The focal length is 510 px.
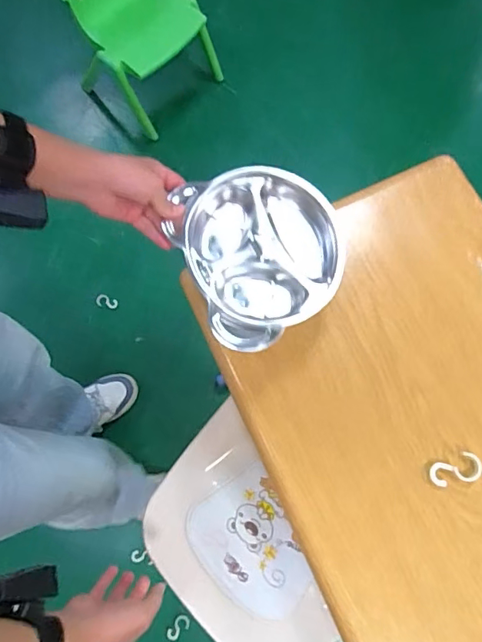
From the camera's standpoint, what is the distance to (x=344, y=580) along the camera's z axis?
0.581m

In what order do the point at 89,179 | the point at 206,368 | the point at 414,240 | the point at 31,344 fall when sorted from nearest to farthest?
the point at 89,179 → the point at 414,240 → the point at 31,344 → the point at 206,368

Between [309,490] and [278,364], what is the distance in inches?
5.89

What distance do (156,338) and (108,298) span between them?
17.9 centimetres

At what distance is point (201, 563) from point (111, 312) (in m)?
0.832

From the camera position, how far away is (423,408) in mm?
625

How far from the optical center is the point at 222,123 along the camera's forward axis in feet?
5.408

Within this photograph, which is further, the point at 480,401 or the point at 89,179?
the point at 480,401

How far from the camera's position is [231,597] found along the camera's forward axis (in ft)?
2.454

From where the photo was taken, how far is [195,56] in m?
1.555

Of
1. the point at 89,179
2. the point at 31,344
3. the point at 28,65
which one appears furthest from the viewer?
the point at 28,65

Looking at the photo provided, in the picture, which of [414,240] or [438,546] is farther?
[414,240]

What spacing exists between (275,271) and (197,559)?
1.467ft

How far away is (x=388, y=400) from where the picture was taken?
2.061 ft

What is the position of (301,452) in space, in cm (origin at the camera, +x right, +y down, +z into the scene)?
(7.2, 15.4, 61.5)

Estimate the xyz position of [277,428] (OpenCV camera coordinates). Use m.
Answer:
(0.044, 0.128, 0.621)

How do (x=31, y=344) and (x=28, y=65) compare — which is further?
(x=28, y=65)

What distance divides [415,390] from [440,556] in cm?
18.4

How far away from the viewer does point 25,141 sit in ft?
1.502

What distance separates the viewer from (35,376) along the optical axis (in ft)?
3.155

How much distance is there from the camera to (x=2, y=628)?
477 millimetres

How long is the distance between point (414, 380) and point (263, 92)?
1.284 meters

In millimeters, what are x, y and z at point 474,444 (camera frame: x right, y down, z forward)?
(275, 143, 613)
